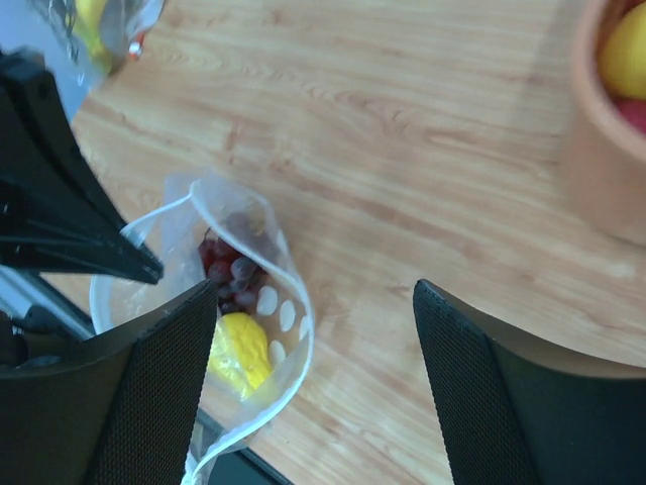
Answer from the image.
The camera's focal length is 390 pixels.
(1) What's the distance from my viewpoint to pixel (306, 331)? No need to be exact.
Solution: 37 cm
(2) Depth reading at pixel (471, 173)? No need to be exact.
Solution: 37 cm
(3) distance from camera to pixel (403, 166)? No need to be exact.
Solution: 40 cm
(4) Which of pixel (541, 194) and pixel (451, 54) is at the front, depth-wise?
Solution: pixel (541, 194)
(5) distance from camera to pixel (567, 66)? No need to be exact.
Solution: 36 cm
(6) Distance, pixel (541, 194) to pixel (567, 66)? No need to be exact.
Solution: 13 cm
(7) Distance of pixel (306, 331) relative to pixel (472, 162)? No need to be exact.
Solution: 23 cm
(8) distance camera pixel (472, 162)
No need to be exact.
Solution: 37 cm
